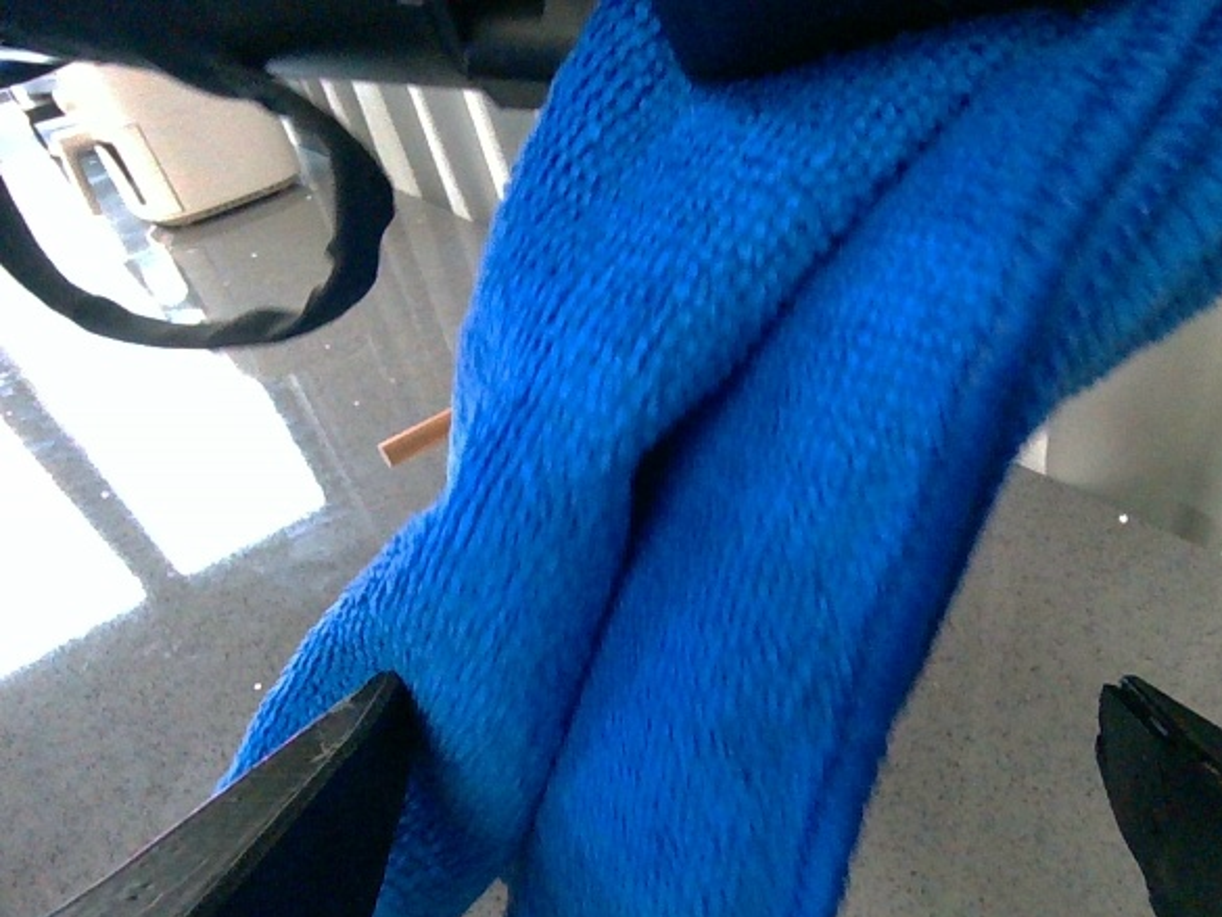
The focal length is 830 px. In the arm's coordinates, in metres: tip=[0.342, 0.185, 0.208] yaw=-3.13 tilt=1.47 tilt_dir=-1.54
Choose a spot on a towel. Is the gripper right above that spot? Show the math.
Towel: pixel (796, 460)
Spot straight below the gripper: (733, 697)
Error right in the picture ≈ 0.009 m
Error up in the picture ≈ -0.005 m (measured parallel to the ground, though from here the point appears above the landing spot)
Picture right, in the arm's axes = (cos(yaw), sin(yaw)) = (cos(-3.13), sin(-3.13)) = (-1.000, -0.012)
Picture up, in the arm's axes = (-sin(yaw), cos(yaw)) = (0.012, -1.000)
Move = error right * picture right + error up * picture up = 0.009 * (-1.000, -0.012) + (-0.005) * (0.012, -1.000) = (-0.009, 0.005) m
Target = tip + move = (0.342, 0.185) + (-0.009, 0.005) = (0.333, 0.190) m
Length of the move = sqrt((-0.009)^2 + 0.005^2) = 0.010 m
Lined up (within 0.02 m)? 0.010 < 0.02, so yes
